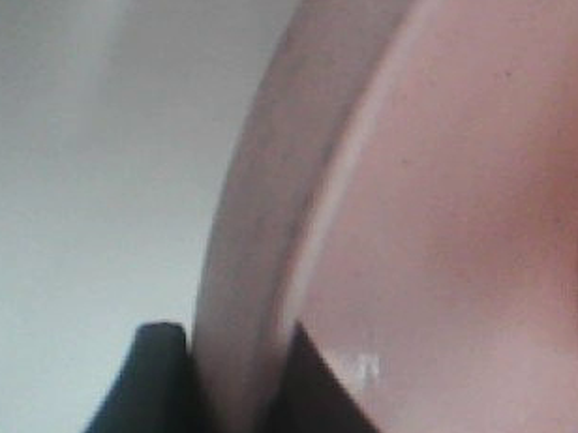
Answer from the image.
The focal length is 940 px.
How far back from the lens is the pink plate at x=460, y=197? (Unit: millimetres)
About 144 mm.
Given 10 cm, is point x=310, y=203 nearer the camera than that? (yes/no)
Yes.
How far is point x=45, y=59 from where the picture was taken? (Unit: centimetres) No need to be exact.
About 19 cm.
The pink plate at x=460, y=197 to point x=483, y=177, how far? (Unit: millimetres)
About 5 mm.
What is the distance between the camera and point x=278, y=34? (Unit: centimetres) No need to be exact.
About 22 cm.
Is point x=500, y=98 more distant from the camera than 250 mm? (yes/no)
No.
